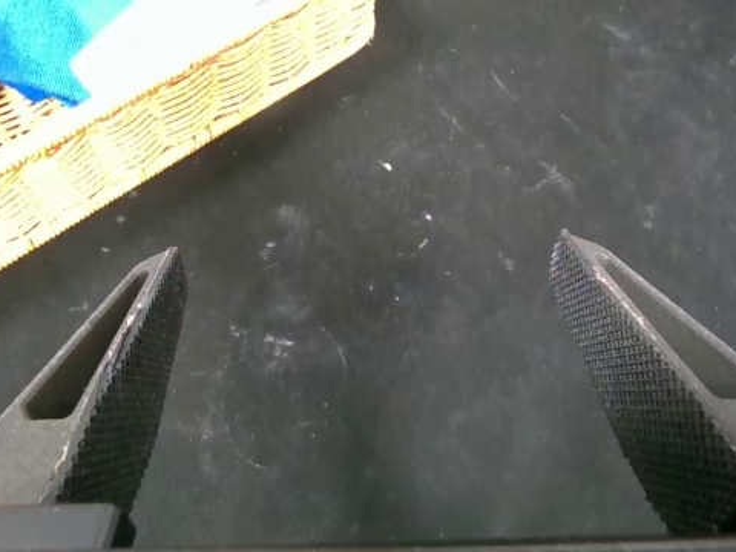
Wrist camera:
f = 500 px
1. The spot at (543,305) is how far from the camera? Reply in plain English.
Roughly 0.267 meters from the viewpoint.
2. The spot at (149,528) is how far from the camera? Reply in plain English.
Roughly 0.201 meters from the viewpoint.
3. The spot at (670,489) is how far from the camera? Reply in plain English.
Roughly 0.088 meters from the viewpoint.
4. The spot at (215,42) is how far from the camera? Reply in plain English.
Roughly 0.211 meters from the viewpoint.
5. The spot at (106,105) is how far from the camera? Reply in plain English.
Roughly 0.194 meters from the viewpoint.
